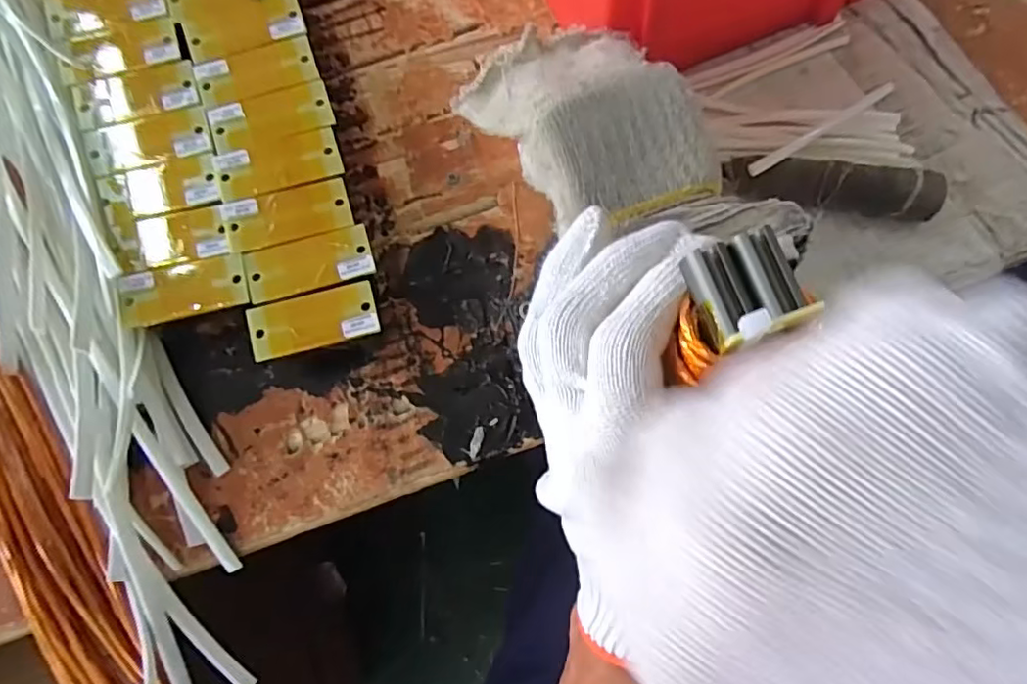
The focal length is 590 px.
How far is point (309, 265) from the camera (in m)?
0.335
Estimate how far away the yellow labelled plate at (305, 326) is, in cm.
33.5
